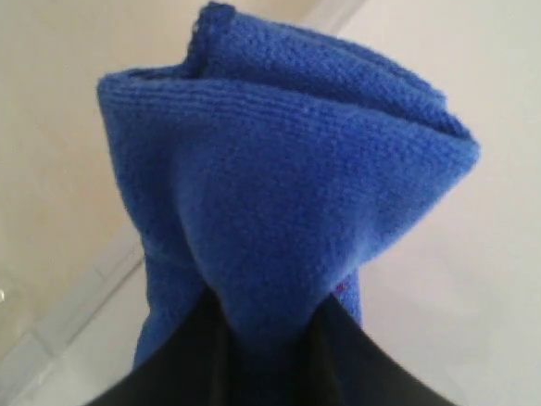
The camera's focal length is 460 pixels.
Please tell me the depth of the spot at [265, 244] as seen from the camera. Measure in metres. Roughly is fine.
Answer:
0.09 m
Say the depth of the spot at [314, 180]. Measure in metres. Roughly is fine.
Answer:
0.08 m
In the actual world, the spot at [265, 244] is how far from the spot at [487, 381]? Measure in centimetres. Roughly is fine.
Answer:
13 cm
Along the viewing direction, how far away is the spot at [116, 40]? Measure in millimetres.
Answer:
202 mm
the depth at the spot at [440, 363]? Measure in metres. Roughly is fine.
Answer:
0.18 m
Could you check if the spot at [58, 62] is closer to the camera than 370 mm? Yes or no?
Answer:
yes
